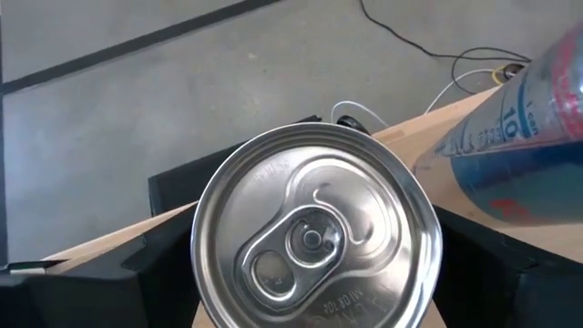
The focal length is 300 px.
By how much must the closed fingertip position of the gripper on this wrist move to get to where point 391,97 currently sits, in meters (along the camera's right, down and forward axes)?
(0.399, -0.289, 1.088)

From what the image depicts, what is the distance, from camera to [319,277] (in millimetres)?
71

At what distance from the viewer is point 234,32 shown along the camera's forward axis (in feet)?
4.36

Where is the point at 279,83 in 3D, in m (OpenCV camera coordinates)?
(-0.047, -0.343, 1.250)

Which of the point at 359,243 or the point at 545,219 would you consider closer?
the point at 359,243

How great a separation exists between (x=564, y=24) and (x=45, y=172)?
2.26 m

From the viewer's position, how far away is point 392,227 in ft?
0.25

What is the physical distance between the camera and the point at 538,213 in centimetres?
9.5

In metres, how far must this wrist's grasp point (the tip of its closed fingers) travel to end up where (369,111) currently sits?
1.14

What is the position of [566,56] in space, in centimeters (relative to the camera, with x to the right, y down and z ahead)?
(6.9, -2.7, 7.3)

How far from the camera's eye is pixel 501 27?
124.0 centimetres

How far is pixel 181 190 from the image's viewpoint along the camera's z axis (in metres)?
0.67

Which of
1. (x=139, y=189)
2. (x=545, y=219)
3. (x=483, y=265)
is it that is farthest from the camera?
(x=139, y=189)

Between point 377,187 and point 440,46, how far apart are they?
141.3 centimetres

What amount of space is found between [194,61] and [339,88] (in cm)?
65.1

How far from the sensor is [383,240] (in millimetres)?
74

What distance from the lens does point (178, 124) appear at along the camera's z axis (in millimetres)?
1240

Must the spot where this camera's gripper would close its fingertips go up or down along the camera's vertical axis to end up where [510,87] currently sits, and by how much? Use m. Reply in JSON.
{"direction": "up", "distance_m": 0.044}

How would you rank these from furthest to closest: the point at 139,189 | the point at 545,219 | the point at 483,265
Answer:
the point at 139,189 → the point at 545,219 → the point at 483,265

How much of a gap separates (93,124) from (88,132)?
4.0cm

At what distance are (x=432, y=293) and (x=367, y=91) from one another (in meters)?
1.22

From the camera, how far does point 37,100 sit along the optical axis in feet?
4.39

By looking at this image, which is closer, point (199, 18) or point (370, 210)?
point (370, 210)

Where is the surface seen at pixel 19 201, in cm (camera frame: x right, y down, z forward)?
(-112.3, 15.5, 121.4)

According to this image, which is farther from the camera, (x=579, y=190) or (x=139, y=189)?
(x=139, y=189)

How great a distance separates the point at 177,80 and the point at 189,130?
24.8 centimetres

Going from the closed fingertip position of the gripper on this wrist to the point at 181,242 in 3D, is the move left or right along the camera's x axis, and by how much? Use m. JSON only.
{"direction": "left", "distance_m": 0.038}
